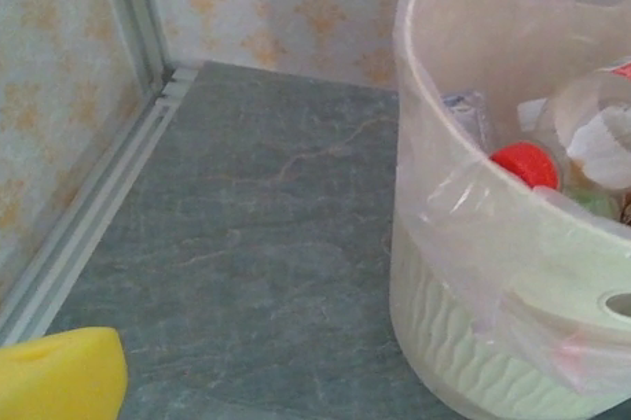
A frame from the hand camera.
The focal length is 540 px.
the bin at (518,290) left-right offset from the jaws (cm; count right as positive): +5.7
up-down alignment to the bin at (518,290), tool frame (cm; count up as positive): -8.8
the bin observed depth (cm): 23.4
